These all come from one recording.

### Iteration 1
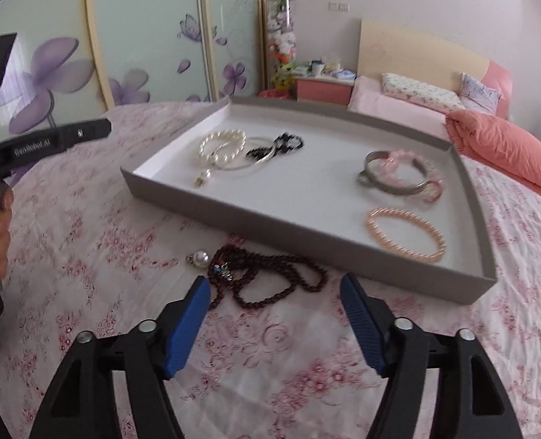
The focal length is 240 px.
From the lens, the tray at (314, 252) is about 0.15 metres away.
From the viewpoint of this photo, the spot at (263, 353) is 0.12 metres away.
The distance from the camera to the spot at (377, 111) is 1.11 metres.
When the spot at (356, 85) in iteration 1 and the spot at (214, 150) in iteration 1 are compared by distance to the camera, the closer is the spot at (214, 150) in iteration 1.
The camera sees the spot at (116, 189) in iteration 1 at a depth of 0.23 metres.

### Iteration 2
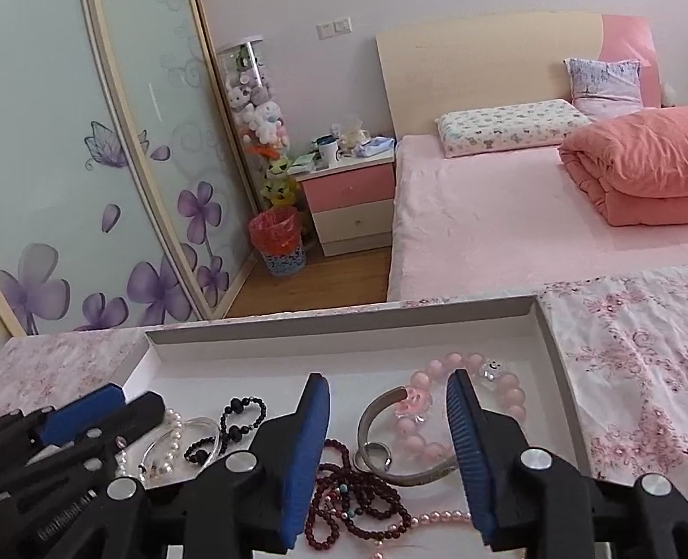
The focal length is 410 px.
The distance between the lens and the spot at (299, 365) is 0.30 metres.
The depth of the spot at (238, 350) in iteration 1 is 0.12 metres.
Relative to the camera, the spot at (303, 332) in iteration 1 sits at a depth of 0.13 metres.
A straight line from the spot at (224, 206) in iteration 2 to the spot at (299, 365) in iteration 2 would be 1.88 metres long.
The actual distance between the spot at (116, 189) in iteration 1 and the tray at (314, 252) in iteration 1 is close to 0.23 metres.
